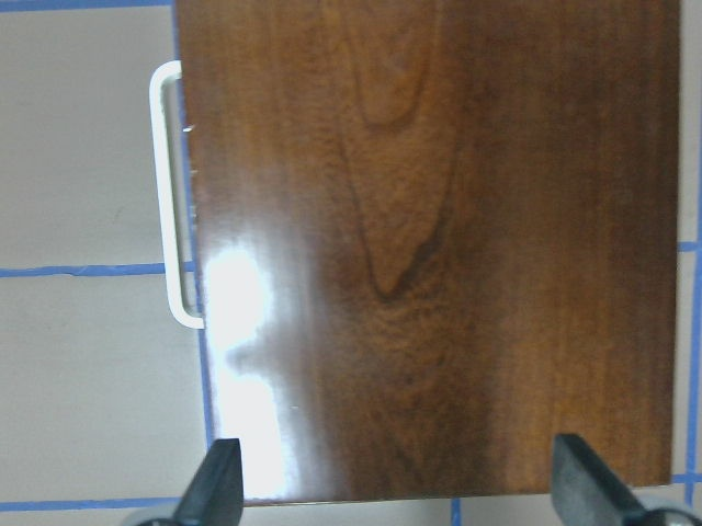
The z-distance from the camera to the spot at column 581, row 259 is 0.273 metres.
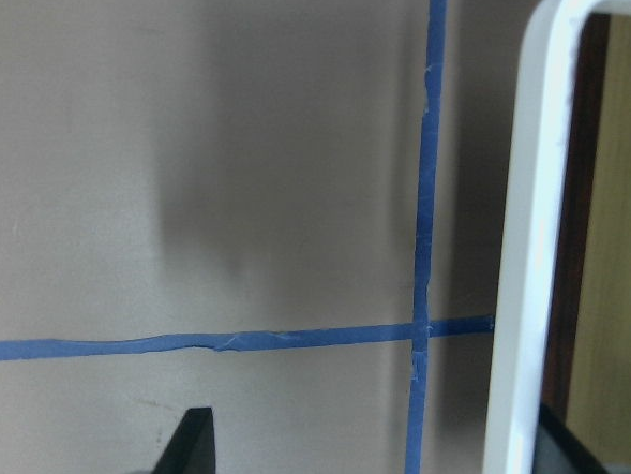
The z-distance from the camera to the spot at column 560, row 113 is 0.143 metres.
